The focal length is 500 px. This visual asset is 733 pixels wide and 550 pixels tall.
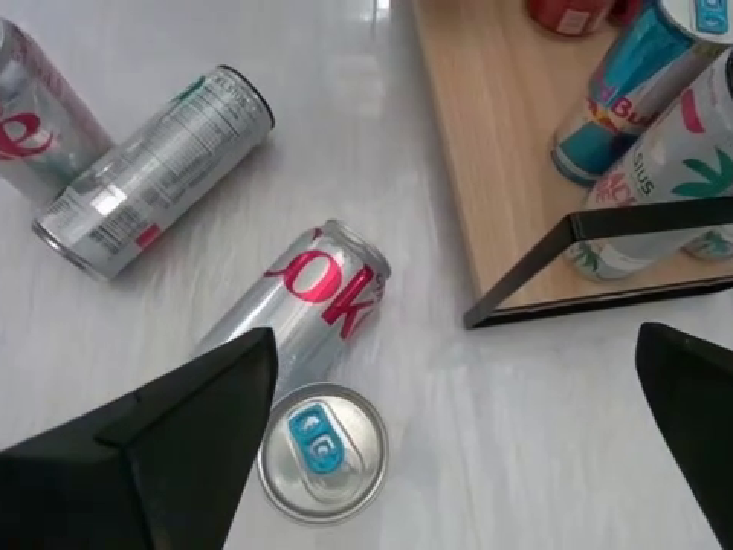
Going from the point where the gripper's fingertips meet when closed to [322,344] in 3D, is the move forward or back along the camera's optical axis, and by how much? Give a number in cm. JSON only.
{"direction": "forward", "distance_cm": 16.8}

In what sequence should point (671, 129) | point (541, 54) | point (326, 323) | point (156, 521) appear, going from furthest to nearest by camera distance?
1. point (541, 54)
2. point (326, 323)
3. point (671, 129)
4. point (156, 521)

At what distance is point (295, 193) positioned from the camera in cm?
37.0

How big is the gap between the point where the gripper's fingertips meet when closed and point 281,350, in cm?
17.2

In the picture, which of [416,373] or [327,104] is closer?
[416,373]

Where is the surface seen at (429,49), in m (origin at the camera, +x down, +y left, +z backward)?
(-0.167, -0.047, -0.361)

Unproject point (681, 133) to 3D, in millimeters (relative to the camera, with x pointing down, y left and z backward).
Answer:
(-61, -135, -199)

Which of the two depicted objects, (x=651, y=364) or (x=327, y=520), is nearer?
(x=651, y=364)

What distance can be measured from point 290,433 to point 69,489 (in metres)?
0.143

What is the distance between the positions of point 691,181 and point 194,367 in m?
0.214

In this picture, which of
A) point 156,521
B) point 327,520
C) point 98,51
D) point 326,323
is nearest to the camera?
point 156,521

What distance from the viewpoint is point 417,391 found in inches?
12.80

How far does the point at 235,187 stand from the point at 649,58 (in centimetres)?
27.6

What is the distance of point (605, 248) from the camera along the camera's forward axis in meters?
0.274

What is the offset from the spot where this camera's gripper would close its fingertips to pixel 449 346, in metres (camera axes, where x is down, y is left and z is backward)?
(0.030, -0.038, -0.227)

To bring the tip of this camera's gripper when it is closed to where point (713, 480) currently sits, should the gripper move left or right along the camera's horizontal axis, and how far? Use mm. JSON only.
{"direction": "right", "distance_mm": 41}

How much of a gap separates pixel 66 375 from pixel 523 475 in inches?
11.65

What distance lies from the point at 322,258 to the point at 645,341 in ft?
0.665

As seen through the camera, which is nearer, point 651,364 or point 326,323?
point 651,364

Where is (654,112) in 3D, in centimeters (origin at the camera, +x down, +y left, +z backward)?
(-8.6, -15.2, -24.7)

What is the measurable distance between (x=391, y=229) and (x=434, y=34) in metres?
0.151

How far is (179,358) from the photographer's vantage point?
0.329m

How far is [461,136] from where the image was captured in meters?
0.337

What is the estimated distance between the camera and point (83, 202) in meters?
0.299

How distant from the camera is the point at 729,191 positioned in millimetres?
191

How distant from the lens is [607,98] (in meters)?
0.262

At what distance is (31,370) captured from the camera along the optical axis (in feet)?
1.065
